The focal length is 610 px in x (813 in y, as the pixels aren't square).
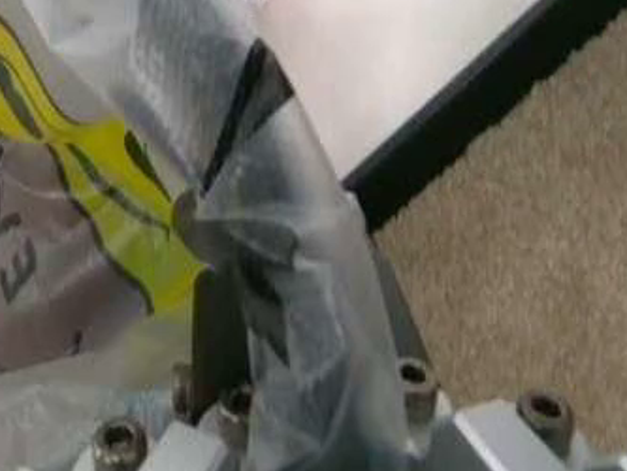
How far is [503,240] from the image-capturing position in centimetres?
45.6

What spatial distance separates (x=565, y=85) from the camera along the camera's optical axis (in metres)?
0.49

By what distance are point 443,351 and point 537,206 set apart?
101 millimetres

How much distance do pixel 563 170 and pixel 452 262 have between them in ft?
0.29

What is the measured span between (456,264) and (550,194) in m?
0.07

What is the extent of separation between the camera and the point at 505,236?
45.7cm

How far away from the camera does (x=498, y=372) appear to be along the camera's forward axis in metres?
0.41

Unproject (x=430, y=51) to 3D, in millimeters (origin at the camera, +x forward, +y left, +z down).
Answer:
(462, -82, -99)

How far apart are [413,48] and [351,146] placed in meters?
0.07

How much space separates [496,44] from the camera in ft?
1.56

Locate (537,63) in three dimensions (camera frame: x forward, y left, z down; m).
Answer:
(0.490, -0.164, -0.096)

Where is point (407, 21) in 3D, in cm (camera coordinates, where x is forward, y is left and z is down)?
(44.5, -6.3, -11.2)

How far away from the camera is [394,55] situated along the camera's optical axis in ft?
1.49

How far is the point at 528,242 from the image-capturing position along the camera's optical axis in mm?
447

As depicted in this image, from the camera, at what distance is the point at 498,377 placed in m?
0.41

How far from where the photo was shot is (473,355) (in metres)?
0.43
